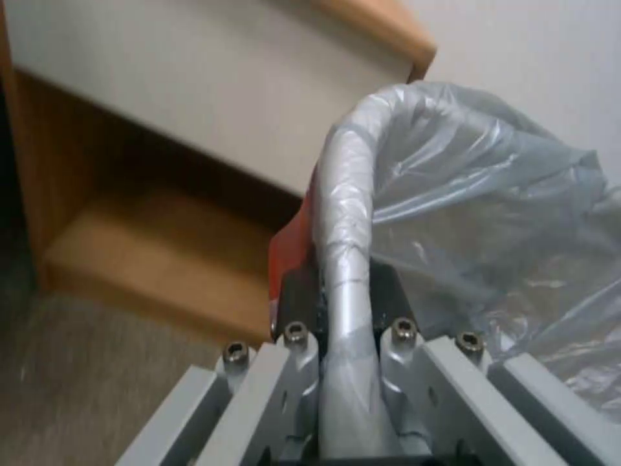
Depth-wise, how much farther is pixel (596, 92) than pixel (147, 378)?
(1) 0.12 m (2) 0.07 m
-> 2
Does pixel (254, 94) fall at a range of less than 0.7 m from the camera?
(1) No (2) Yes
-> 2
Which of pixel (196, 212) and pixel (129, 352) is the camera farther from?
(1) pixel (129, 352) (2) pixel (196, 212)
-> 2
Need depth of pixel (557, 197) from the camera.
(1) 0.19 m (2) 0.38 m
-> 1
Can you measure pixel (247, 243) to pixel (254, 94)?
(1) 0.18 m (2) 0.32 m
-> 2
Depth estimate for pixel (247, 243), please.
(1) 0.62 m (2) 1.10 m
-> 1
